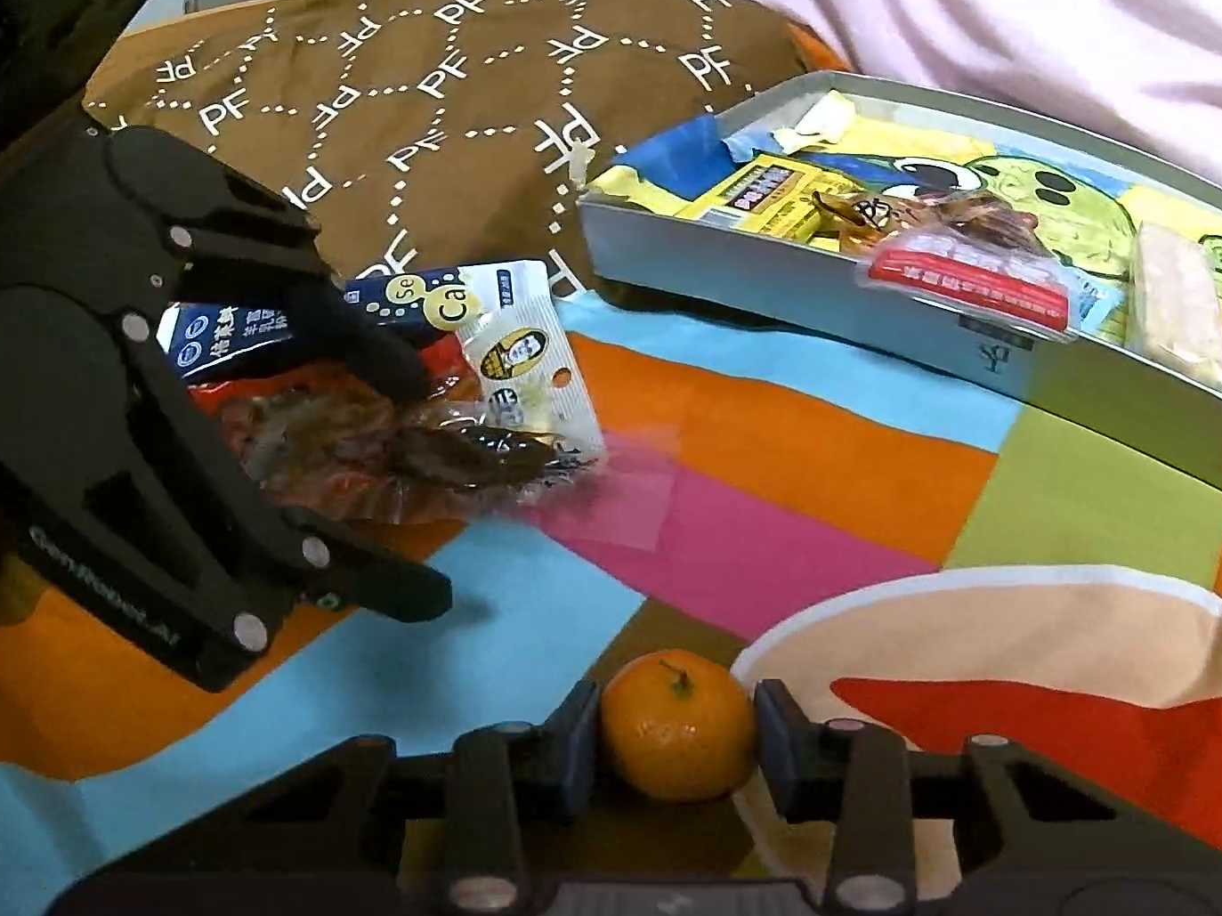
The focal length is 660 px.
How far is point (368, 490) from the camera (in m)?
0.185
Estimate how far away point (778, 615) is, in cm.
17.4
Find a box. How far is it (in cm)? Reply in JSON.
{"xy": [985, 352], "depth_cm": 18.3}
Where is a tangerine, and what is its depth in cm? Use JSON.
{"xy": [677, 725], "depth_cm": 12.4}
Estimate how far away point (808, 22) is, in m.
0.352
